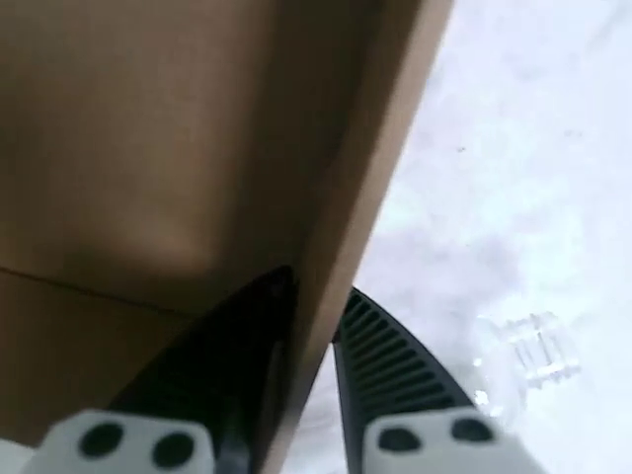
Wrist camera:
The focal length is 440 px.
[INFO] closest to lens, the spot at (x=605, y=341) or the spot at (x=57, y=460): spot at (x=57, y=460)
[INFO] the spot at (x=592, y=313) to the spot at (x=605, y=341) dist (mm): 14
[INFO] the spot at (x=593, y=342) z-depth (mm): 154
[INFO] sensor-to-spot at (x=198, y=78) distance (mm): 114
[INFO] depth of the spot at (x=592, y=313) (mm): 149
